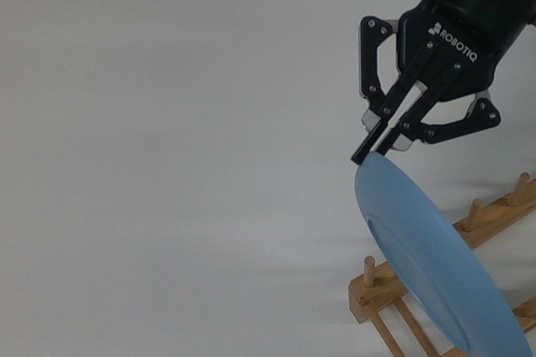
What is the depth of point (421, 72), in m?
0.613
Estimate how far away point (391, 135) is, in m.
0.609
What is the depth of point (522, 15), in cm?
61.1
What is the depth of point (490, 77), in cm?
61.9
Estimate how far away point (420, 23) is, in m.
0.615
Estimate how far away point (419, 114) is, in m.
0.611
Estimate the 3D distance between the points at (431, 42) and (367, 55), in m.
0.047
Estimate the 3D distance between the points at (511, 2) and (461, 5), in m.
0.037
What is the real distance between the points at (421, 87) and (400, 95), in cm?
1.8
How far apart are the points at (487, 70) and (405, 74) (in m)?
0.062
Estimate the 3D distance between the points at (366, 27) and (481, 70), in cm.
9.0
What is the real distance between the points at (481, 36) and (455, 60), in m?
0.026
